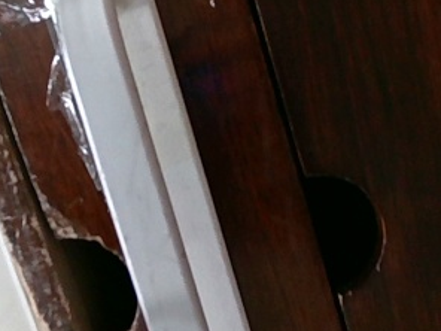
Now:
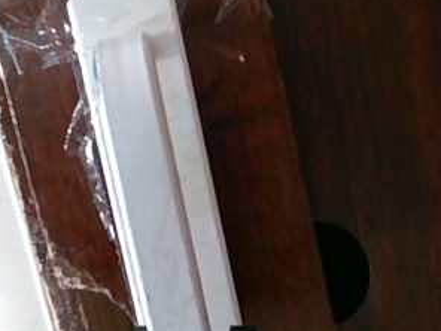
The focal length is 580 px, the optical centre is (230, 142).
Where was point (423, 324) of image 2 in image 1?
out of view
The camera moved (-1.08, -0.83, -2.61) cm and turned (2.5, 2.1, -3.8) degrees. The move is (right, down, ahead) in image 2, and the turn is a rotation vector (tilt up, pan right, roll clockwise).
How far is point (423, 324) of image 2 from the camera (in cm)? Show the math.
In image 1: out of view, so can't triangulate
Depth ≈ 21.3 cm
